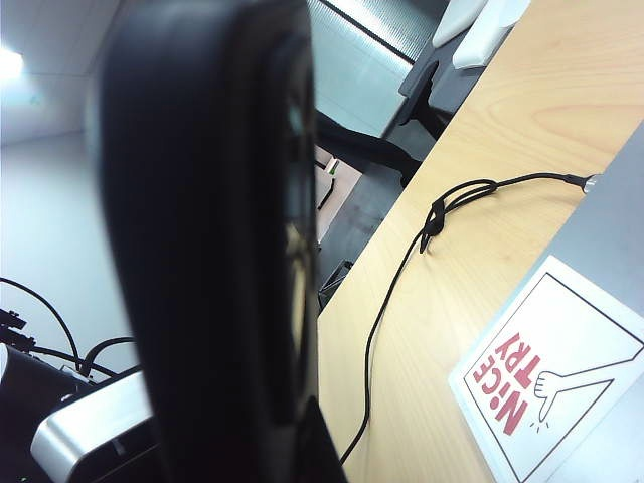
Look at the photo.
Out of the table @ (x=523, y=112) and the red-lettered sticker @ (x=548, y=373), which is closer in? the red-lettered sticker
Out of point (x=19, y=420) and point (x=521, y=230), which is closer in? point (x=19, y=420)
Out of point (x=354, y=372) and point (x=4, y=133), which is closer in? point (x=354, y=372)
